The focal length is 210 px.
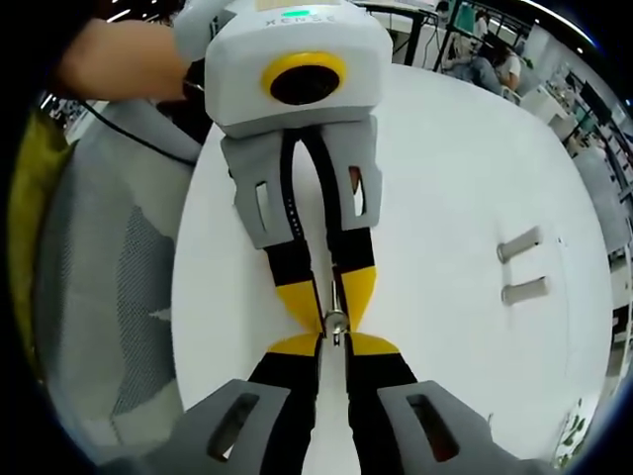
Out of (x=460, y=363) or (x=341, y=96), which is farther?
(x=460, y=363)

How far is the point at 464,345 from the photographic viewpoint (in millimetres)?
154

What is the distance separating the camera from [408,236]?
19.5 cm

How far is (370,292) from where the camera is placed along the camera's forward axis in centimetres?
11.7

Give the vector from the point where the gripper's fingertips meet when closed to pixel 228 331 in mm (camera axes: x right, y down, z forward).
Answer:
(-92, 19, 36)

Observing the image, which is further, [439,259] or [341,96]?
[439,259]

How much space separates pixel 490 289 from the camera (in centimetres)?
17.4

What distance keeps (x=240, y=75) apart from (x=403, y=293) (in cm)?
19.0

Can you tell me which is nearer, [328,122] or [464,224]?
[328,122]

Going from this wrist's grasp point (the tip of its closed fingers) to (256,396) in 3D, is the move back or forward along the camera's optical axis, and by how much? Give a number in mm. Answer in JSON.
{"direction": "back", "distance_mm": 73}

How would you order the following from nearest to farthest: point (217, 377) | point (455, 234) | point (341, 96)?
point (341, 96) < point (217, 377) < point (455, 234)

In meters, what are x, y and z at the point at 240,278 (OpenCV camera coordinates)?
(-0.079, 0.034, 0.180)

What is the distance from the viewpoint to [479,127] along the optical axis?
0.277 meters

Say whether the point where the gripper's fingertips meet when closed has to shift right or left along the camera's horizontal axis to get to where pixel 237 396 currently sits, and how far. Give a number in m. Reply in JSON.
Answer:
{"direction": "left", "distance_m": 0.033}

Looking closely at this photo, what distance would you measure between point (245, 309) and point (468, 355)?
22.0cm

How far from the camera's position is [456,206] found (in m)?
0.209

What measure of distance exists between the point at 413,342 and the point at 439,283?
0.061 metres

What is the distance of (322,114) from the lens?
0.080m

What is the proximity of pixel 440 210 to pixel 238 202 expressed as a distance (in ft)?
0.664

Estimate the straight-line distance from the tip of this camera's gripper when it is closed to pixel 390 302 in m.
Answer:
0.071

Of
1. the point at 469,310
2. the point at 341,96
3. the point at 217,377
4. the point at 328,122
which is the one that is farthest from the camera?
the point at 469,310

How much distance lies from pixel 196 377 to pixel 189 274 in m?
0.106

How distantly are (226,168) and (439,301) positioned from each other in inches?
10.89

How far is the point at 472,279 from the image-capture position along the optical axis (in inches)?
7.03

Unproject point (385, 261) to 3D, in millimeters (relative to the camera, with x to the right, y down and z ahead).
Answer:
(54, 19, 186)

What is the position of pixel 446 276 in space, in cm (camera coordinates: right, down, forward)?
(11.8, 3.5, 18.0)

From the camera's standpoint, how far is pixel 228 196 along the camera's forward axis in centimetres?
21.1
